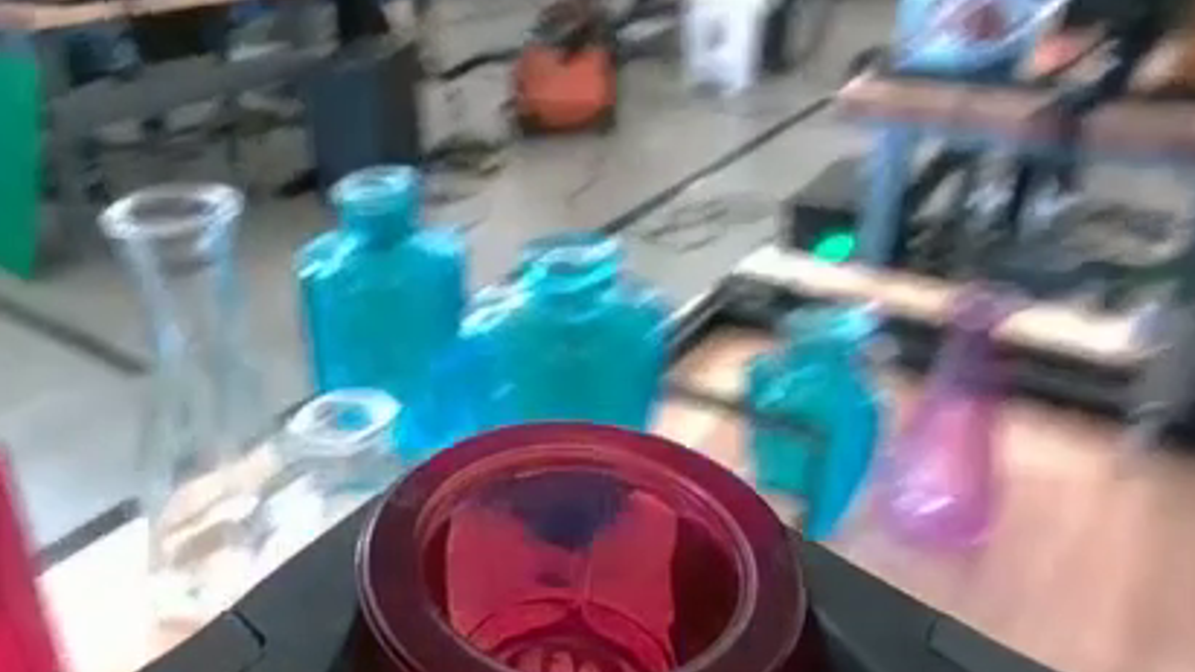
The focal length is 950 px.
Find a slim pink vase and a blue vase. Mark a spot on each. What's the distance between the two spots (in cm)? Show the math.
Slim pink vase: pixel (937, 487), depth ≈ 53.3 cm
Blue vase: pixel (815, 405), depth ≈ 51.4 cm
Offset across the image ≈ 9.0 cm
Depth offset = 53.3 - 51.4 = 1.9 cm
Total distance = sqrt(offset across the image^2 + depth offset^2) = sqrt(9.0^2 + 1.9^2) = 9.2 cm
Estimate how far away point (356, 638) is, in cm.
7.1
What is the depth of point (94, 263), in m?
3.329
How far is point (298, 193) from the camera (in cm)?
395.1
